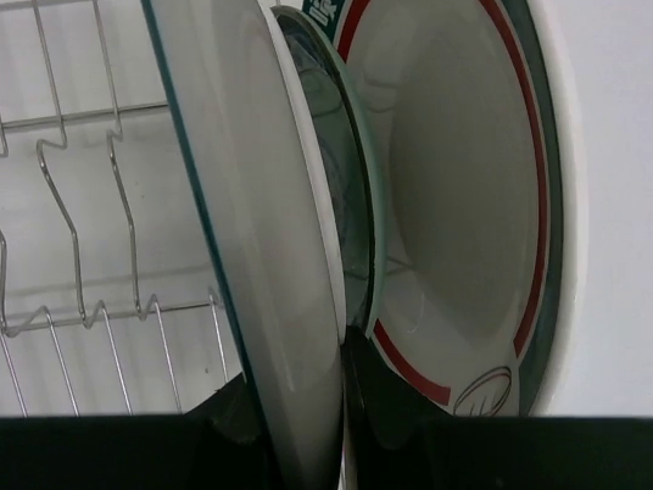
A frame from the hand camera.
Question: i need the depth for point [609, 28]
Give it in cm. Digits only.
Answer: 27.7

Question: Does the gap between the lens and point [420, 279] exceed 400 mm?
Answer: Nope

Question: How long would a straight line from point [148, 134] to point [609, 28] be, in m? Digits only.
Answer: 0.271

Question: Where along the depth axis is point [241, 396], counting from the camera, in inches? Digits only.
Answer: 3.4

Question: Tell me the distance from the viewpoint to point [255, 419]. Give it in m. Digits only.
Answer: 0.074

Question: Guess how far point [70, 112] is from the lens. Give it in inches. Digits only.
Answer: 10.7

